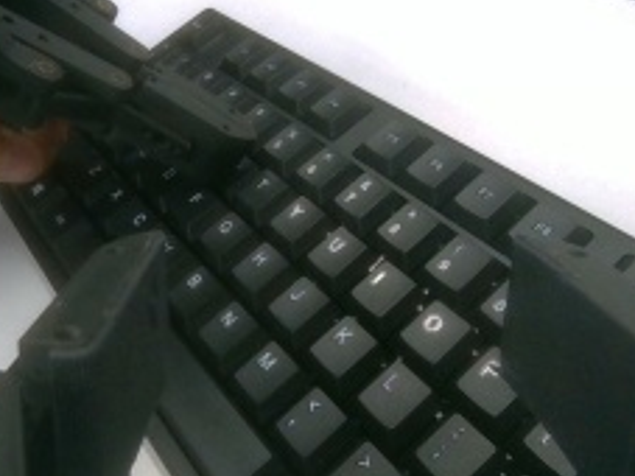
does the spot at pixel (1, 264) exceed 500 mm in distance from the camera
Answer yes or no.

No

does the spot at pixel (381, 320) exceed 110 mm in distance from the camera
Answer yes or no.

Yes

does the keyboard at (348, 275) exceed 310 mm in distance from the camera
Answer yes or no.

No

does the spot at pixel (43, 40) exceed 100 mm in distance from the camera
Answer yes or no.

Yes

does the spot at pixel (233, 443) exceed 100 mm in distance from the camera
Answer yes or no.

Yes

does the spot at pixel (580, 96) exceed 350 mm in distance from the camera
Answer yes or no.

No

